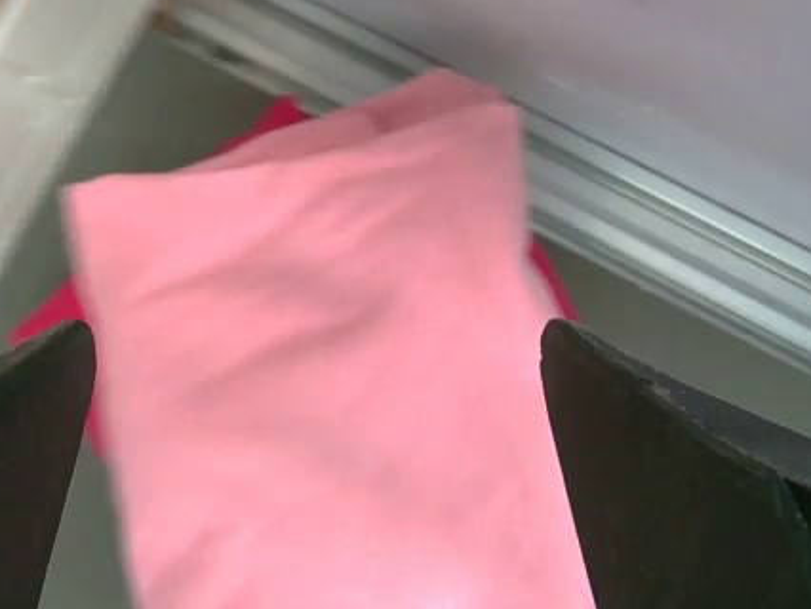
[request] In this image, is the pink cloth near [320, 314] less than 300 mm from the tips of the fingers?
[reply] yes
